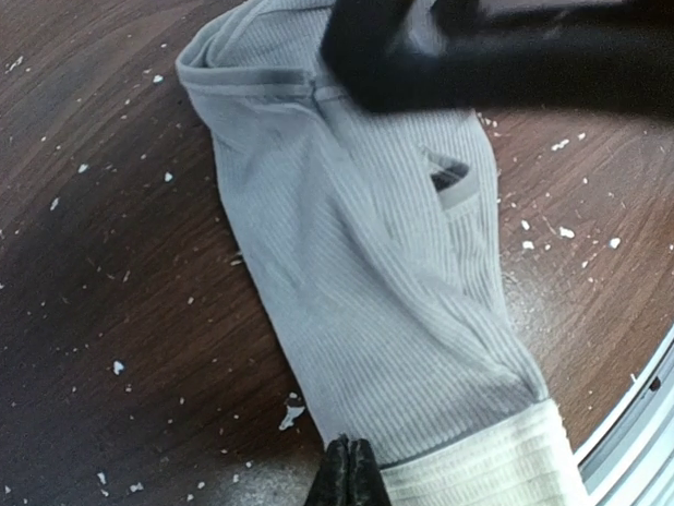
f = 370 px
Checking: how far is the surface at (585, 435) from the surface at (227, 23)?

9.3in

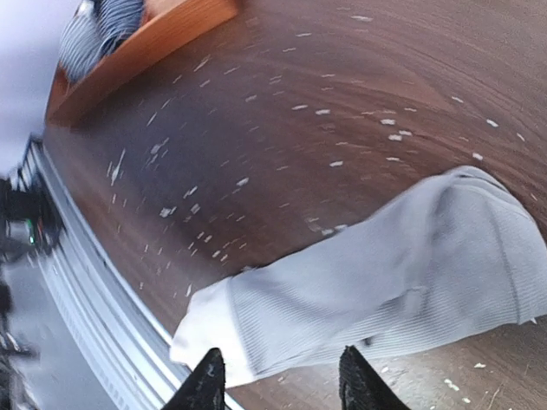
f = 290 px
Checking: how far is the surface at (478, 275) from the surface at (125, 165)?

13.1in

